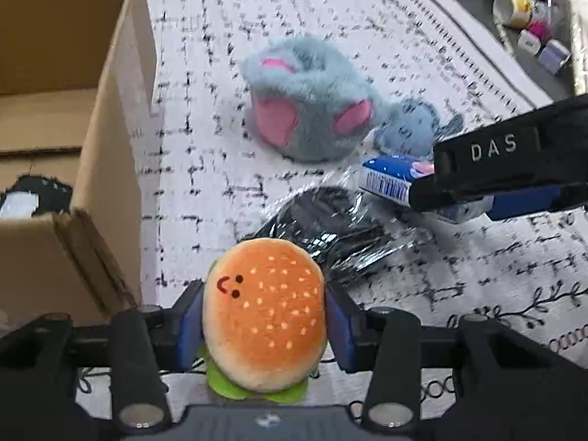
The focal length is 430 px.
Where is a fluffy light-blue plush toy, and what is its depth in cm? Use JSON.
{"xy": [315, 107], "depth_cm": 26.1}
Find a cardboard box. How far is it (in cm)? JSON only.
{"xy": [19, 76], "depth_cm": 27.5}
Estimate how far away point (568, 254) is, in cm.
25.0
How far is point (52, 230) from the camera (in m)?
0.110
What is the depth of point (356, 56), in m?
0.409
